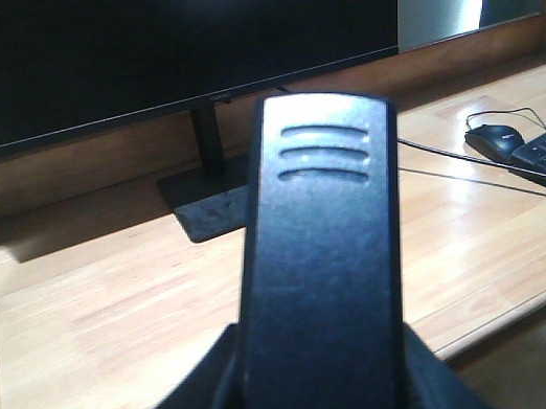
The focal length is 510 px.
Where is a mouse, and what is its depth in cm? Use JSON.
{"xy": [495, 141], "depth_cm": 76.7}
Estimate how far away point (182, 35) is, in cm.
57.1
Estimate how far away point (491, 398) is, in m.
0.68
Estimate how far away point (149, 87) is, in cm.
57.7
